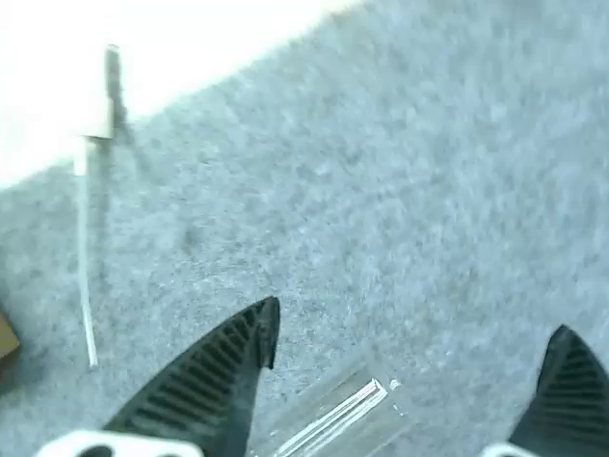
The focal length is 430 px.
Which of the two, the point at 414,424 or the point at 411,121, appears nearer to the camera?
the point at 411,121

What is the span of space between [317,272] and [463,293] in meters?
0.070

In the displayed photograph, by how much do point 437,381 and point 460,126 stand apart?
124mm

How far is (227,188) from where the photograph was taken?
198mm

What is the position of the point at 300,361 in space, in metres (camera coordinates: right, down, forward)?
(-0.002, 0.066, 0.216)

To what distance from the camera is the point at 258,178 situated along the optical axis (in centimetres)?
19.6

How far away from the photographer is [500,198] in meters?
0.194

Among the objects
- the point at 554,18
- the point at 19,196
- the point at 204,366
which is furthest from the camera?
the point at 19,196

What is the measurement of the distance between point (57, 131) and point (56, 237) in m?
0.049

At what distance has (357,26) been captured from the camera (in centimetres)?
17.9

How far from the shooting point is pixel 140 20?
18.3 cm

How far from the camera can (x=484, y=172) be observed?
7.54 inches

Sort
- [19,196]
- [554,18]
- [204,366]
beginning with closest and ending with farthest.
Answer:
[204,366] → [554,18] → [19,196]

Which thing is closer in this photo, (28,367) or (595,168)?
(595,168)

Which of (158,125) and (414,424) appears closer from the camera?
(158,125)

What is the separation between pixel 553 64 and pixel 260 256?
0.496 ft

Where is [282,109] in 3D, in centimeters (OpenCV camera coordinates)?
(-0.9, -5.2, 18.9)

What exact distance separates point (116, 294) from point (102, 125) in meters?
0.079

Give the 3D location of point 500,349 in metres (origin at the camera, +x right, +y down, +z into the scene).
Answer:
(0.096, 0.059, 0.211)

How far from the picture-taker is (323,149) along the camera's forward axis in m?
0.192

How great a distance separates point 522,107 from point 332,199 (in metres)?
0.090

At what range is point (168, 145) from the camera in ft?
0.639

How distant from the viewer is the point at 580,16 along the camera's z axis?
17.4 cm
